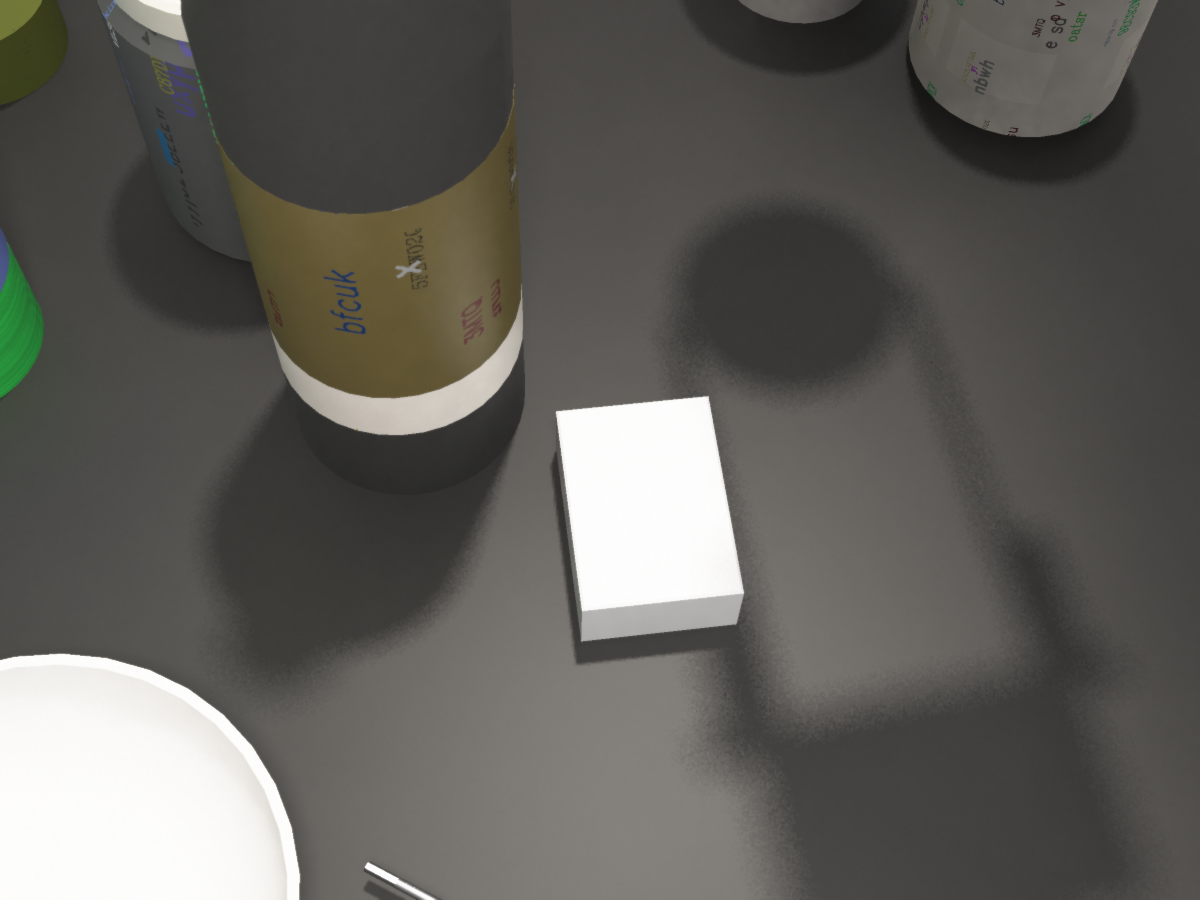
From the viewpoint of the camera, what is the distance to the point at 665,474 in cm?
50.6

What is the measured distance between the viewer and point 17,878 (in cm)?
46.6

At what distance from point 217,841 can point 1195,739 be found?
288 millimetres

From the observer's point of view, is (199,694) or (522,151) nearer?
(199,694)

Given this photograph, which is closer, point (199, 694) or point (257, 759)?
point (257, 759)

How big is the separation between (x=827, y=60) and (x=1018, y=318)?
5.01 inches

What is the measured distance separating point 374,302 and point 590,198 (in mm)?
172

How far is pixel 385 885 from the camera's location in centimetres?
47.1

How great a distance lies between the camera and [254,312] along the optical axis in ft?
1.841

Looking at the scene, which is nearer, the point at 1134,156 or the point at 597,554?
the point at 597,554

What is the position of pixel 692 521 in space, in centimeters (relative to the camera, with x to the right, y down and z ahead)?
(2.8, 2.2, 49.9)

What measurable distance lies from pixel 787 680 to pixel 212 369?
0.703 feet

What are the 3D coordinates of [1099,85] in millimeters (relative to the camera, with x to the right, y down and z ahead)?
(175, -127, 580)

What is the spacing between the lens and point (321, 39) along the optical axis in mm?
355

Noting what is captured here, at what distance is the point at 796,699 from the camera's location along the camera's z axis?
1.641 ft

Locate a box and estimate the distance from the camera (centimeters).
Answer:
(647, 519), 49.9 centimeters

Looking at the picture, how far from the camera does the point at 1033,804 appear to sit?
1.596ft

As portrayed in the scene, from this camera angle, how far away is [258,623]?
50.8 centimetres
